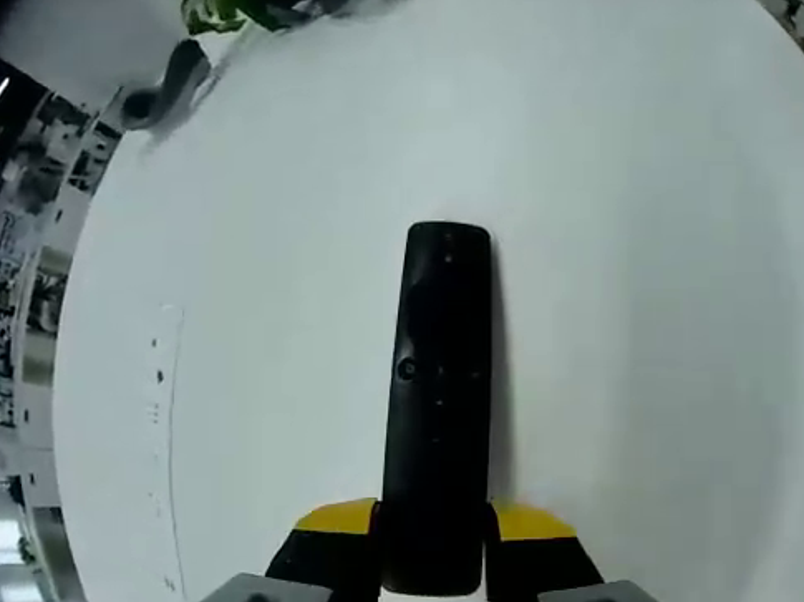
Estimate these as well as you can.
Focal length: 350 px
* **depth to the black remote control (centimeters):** 11
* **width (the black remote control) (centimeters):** 3
